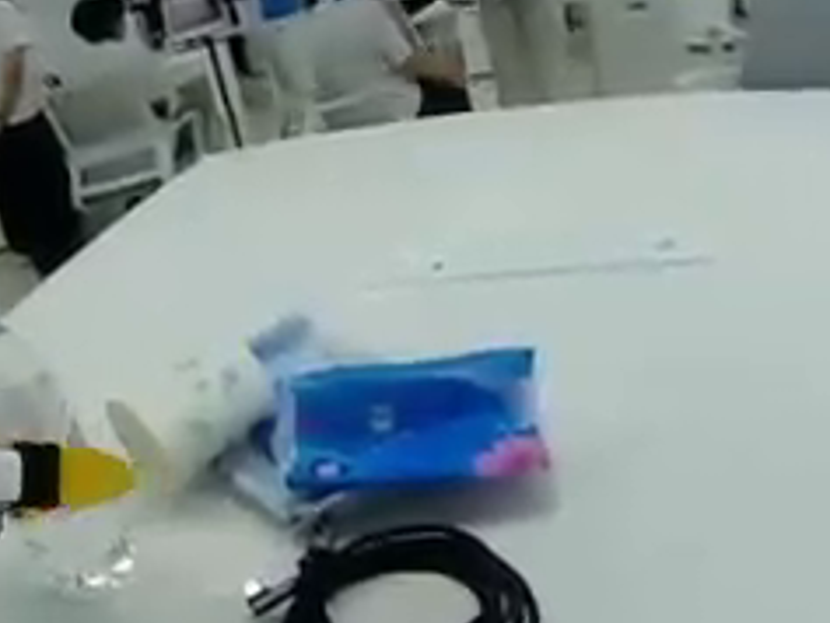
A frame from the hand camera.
Based on the photo, the length of the blue packet @ (446, 418) is estimated at 135mm.
As far as I can tell, the blue packet @ (446, 418) is 381mm from the camera.
